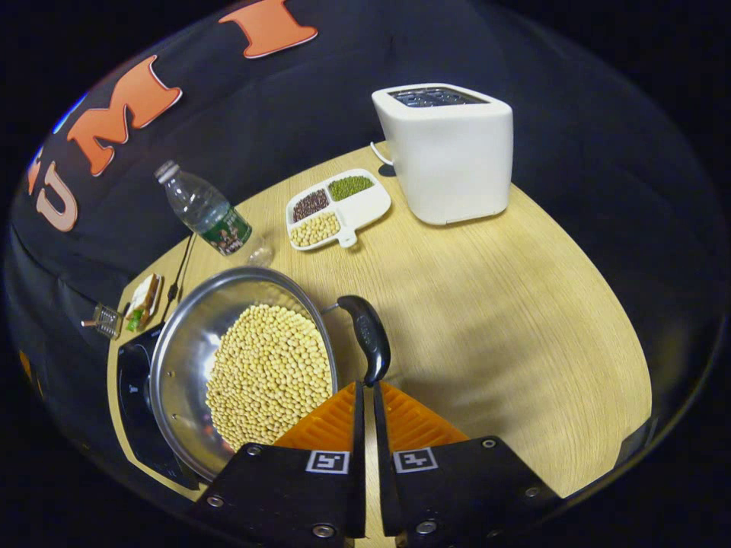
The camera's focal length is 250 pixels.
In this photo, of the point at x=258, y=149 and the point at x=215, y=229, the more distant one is the point at x=258, y=149.
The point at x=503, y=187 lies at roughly 8.5 in from the camera.
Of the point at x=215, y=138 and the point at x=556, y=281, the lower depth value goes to the point at x=556, y=281.
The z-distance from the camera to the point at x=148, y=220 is 17.7 in.
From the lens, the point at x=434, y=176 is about 8.1 in away.
